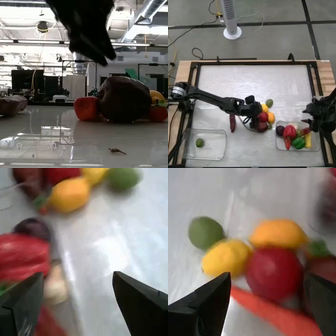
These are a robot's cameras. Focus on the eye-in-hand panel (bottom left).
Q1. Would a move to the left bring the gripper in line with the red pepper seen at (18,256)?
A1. Yes

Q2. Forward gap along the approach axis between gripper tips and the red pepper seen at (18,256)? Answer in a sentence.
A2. Looking down the gripper's axis, the fingertips are behind the red pepper seen at (18,256) by 8.1 centimeters.

